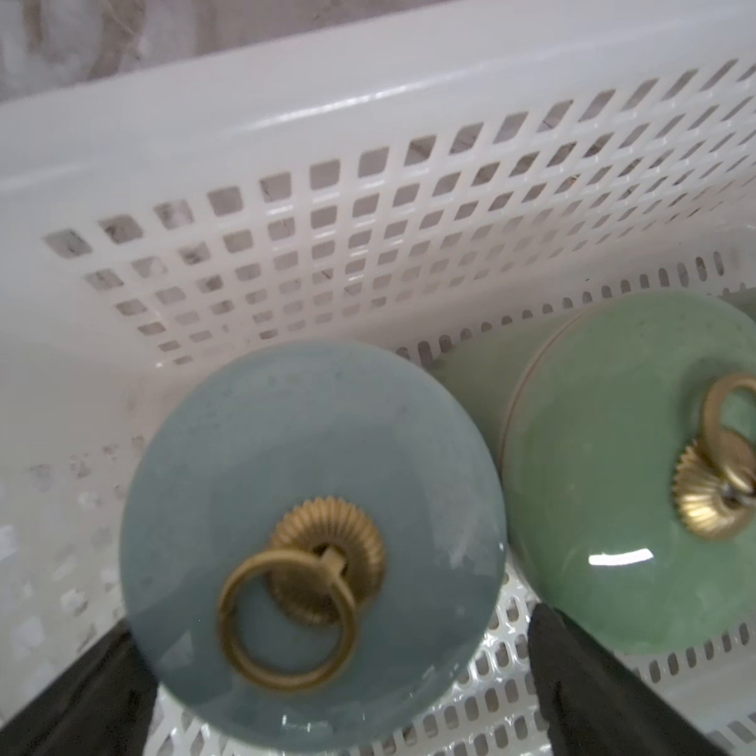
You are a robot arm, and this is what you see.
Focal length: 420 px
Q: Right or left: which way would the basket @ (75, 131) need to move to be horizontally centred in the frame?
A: Right
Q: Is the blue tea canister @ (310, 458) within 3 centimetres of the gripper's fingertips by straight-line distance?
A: No
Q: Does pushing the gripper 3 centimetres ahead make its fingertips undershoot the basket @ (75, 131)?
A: No
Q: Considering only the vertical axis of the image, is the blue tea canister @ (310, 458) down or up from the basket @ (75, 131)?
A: Down
